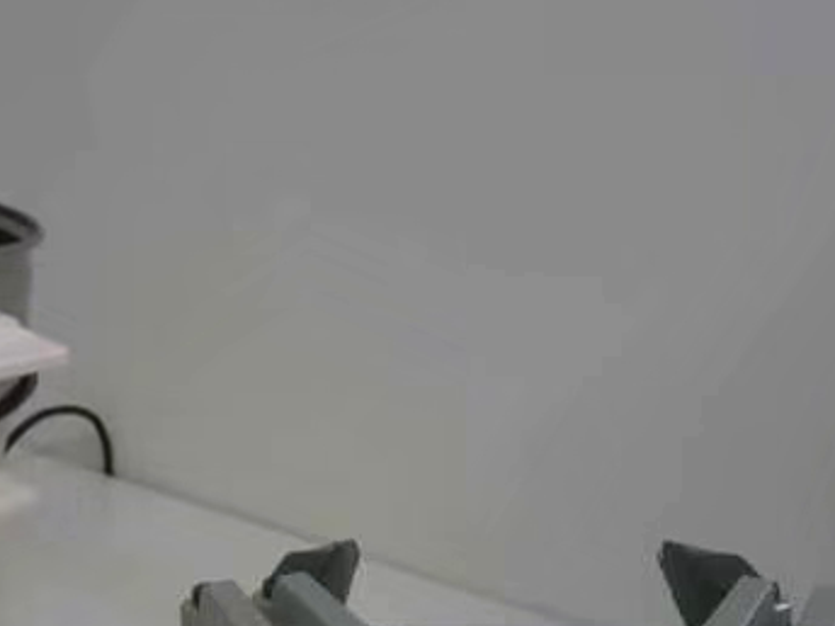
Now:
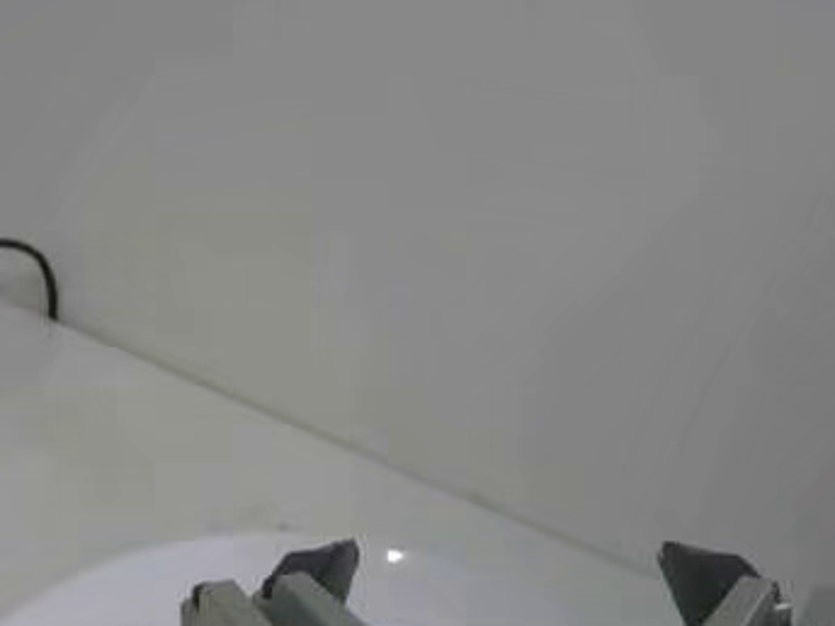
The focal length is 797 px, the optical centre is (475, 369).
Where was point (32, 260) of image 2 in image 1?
[88, 423]
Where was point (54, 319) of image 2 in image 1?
[110, 474]
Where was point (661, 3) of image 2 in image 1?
[670, 117]
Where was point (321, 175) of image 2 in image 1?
[360, 310]
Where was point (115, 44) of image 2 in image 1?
[151, 210]
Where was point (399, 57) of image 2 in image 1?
[424, 192]
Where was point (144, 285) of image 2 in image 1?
[197, 432]
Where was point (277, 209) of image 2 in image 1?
[321, 347]
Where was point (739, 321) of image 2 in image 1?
[787, 406]
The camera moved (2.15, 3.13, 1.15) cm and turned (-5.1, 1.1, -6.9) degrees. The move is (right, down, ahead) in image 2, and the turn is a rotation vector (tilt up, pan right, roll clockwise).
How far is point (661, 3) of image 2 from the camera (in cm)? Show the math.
Match in image 1: (670, 117)
Lens distortion: small
With the camera's turn undone = (670, 117) rotated by (5.1, -1.1, 6.9) degrees = (694, 64)
Parallax in y = 64 - 3 = 61 px
Pixels from centre = 64 - 369 = -305 px
Depth = (focal length * move down - pixels from centre * move ahead) / parallax = (797 * 3.13 - (-305) * 1.15) / 61 = (2494.61 - (-350.75)) / 61 = 2845.36 / 61 = 46.6 cm
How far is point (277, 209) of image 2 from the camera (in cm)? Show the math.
Match in image 1: (321, 347)
Lens distortion: small
With the camera's turn undone = (321, 347) rotated by (5.1, -1.1, 6.9) degrees = (312, 256)
Parallax in y = 256 - 209 = 47 px
Pixels from centre = 256 - 369 = -113 px
Depth = (focal length * move down - pixels from centre * move ahead) / parallax = (797 * 3.13 - (-113) * 1.15) / 47 = (2494.61 - (-129.95)) / 47 = 2624.56 / 47 = 55.8 cm
